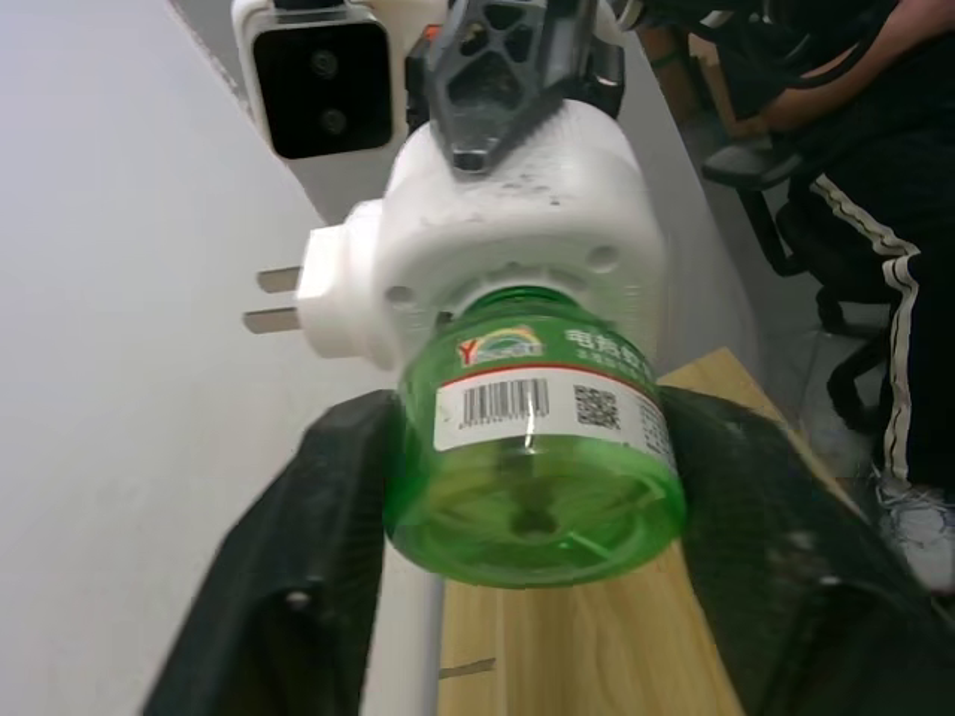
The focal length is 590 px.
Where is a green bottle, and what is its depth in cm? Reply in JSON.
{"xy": [534, 481], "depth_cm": 7.5}
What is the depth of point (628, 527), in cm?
7.6
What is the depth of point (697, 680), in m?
0.313
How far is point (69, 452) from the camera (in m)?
0.267
